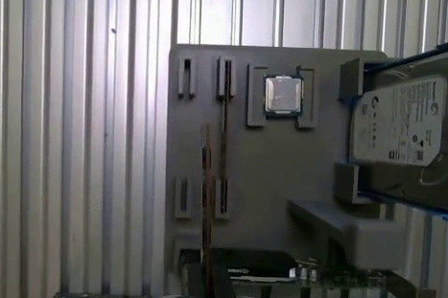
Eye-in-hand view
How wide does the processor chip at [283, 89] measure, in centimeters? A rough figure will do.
Just about 3 centimeters.

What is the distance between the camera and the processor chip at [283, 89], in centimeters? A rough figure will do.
Roughly 34 centimeters.

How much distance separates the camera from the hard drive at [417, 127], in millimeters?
That's 258 millimeters.

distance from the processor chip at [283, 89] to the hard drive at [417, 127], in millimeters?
~116 millimeters

